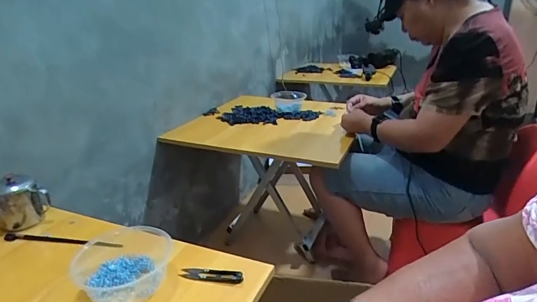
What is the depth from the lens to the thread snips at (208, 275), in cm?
57.7
